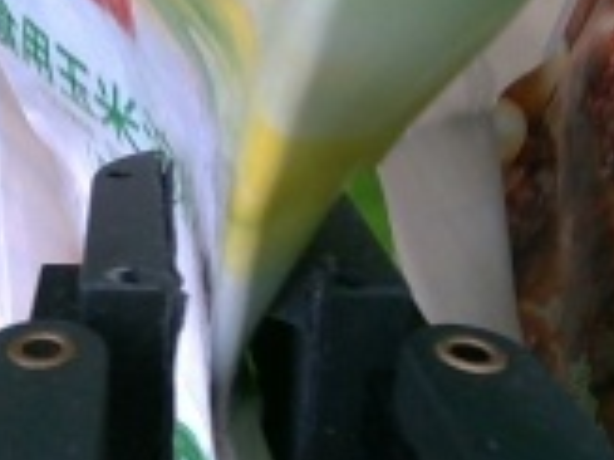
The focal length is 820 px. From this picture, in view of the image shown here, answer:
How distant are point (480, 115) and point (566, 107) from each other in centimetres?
5.4

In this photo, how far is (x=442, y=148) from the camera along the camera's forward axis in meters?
0.253

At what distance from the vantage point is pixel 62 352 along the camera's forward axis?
0.224ft

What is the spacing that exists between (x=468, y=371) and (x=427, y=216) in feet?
0.569

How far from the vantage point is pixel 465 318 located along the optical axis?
0.752ft

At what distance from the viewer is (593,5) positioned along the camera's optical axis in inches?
7.93

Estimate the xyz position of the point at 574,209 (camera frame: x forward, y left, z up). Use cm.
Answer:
(19.8, -5.7, 0.5)

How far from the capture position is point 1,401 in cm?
6.1

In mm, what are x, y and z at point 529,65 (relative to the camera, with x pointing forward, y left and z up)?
(250, -62, 47)

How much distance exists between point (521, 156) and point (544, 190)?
0.081 ft

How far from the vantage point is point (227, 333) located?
3.32 inches

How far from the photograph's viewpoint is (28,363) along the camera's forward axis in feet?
0.217

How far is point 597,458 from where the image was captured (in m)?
0.064

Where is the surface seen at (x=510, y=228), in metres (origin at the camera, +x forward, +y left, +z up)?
(0.238, -0.053, 0.001)

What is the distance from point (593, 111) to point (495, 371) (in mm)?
130

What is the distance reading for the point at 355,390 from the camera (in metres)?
0.081
